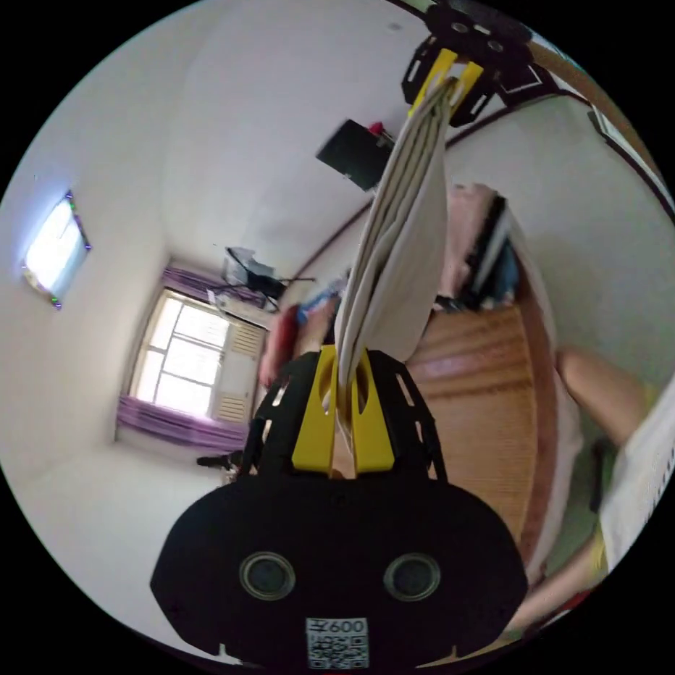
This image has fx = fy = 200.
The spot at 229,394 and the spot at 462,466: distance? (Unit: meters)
~4.6m

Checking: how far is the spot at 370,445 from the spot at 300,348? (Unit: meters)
~1.3m

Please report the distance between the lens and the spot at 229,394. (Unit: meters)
~4.0m

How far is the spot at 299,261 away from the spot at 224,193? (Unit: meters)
~1.7m

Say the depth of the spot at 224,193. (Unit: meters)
~2.2m

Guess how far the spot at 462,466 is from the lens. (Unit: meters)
~0.4m

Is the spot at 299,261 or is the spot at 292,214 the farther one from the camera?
the spot at 299,261

